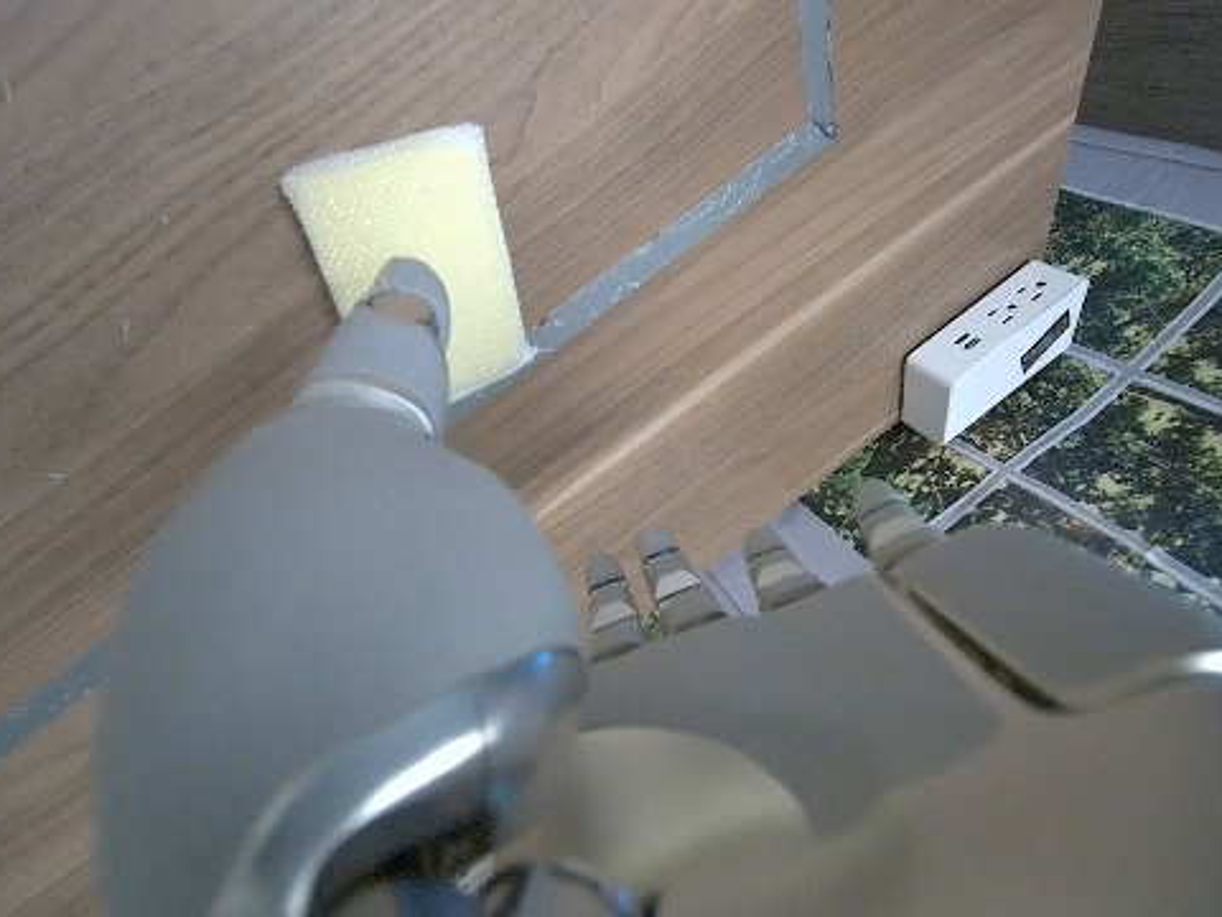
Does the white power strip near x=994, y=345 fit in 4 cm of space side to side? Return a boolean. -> false
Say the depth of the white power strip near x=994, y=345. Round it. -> It's 44 cm away.
